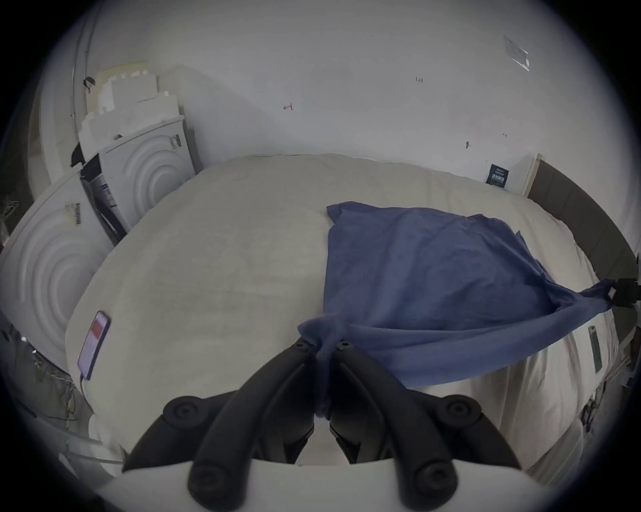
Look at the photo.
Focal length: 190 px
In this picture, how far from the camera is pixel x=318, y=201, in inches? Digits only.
18.7
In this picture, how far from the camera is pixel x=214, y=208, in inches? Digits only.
18.8
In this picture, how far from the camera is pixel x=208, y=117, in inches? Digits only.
30.7
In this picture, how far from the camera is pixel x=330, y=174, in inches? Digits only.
24.5
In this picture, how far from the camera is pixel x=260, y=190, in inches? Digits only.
21.2
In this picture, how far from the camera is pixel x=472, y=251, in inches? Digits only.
11.4
